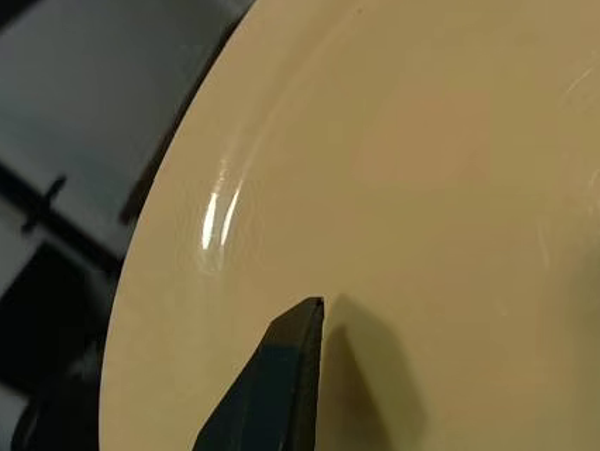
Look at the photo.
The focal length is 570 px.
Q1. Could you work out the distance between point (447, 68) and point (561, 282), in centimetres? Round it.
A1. 6 centimetres

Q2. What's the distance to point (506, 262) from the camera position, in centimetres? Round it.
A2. 10 centimetres

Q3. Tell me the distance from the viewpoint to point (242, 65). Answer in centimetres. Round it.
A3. 17 centimetres

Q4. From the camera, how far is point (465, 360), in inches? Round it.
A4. 4 inches

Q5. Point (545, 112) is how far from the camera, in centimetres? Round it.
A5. 10 centimetres

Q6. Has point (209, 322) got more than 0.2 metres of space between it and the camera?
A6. No

